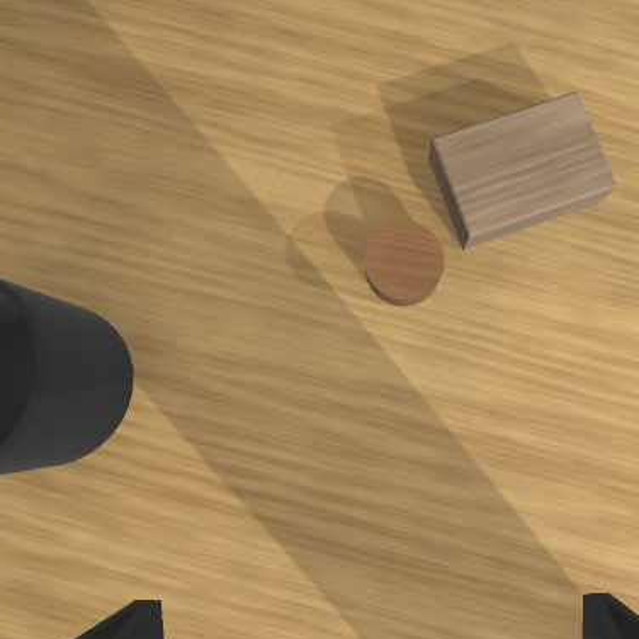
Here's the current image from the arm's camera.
Right or left: which way to slide the gripper toward the block?
Right
Right or left: which way to slide the gripper toward the spot at pixel (566, 587)?
Right
How far forward along the gripper's pointing direction does the block sit relative to the gripper's fingertips, in cm?
24.5 centimetres
you're the gripper. is the cylinder less than 10 centimetres from your fingertips? Yes or no?
No
